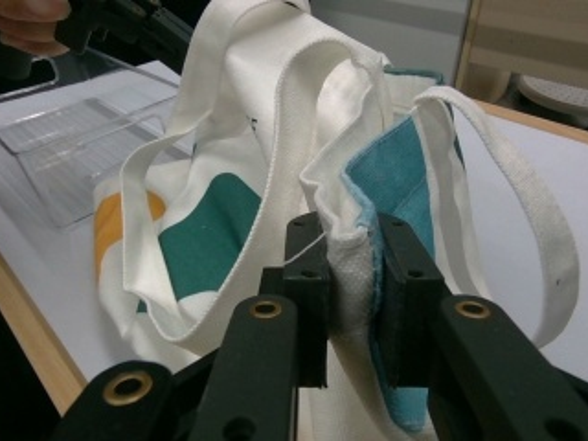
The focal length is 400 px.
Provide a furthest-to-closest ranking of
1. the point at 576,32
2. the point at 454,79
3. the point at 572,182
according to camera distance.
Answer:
the point at 454,79 > the point at 576,32 > the point at 572,182

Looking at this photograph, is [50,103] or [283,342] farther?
[50,103]

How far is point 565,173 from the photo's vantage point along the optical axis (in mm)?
382

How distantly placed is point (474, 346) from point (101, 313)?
27.5cm

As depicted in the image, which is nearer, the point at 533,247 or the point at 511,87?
the point at 533,247

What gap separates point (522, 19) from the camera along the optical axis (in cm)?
127.7

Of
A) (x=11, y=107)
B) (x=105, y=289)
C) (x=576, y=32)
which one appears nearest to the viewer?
(x=105, y=289)

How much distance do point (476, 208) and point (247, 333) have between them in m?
0.33

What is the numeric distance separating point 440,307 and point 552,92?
204.5cm

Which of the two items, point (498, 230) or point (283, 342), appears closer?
point (283, 342)

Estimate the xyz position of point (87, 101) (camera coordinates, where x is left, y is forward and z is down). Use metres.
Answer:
(0.284, 0.558, -0.163)

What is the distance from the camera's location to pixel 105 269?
281 millimetres

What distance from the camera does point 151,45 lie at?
0.25 m

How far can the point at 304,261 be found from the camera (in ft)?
0.28

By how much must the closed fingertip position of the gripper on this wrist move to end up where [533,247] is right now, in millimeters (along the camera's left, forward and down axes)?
(-176, 195, 15)

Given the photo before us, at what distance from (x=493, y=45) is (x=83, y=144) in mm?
1465

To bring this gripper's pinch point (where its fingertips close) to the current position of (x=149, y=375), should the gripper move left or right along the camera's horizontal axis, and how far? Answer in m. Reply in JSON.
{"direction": "left", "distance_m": 0.034}

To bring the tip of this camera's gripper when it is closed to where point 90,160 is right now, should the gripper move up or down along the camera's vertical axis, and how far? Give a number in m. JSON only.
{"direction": "up", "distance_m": 0.060}

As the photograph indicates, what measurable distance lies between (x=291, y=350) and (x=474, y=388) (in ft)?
0.09

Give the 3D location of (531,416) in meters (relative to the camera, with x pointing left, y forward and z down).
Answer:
(-0.028, 0.046, 0.023)

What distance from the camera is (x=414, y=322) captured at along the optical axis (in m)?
0.07

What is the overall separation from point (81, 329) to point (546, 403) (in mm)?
285

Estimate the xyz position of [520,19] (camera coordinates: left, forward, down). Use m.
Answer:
(-0.751, 1.280, -0.666)

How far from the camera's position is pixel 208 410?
0.05m

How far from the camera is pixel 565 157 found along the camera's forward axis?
40.5 centimetres

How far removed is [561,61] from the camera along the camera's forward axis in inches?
49.80

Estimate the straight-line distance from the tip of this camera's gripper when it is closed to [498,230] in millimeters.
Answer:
263
